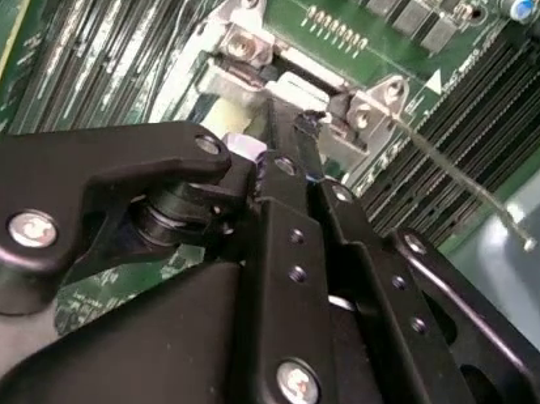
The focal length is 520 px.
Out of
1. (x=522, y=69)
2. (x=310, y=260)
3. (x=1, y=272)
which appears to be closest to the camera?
(x=1, y=272)

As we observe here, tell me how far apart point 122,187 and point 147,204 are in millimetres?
15

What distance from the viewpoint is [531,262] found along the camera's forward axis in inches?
7.15

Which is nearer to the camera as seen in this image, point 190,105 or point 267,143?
point 267,143

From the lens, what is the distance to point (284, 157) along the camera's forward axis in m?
0.128

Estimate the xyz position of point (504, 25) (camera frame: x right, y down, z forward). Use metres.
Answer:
(0.072, -0.055, 0.159)

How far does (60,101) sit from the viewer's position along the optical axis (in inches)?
6.60

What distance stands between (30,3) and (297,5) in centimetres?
7.6

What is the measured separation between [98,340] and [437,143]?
146 millimetres

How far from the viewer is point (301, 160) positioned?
0.449ft

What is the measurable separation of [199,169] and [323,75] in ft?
0.237

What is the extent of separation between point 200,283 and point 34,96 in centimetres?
11.8

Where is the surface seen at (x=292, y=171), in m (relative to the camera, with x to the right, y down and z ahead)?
(0.005, -0.007, 0.125)

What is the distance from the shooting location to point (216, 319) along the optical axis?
76mm

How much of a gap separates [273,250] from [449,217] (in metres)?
0.129

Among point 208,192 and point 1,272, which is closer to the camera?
point 1,272

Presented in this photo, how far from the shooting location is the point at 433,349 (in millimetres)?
84

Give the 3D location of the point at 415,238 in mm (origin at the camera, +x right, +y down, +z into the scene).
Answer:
(34, 8, 126)

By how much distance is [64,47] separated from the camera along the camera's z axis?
157 millimetres

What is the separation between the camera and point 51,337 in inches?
2.66

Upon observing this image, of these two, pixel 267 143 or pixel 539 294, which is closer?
pixel 267 143

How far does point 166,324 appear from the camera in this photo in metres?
0.070

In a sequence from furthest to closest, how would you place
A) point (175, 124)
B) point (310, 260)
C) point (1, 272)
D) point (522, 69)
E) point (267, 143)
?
1. point (522, 69)
2. point (267, 143)
3. point (175, 124)
4. point (310, 260)
5. point (1, 272)
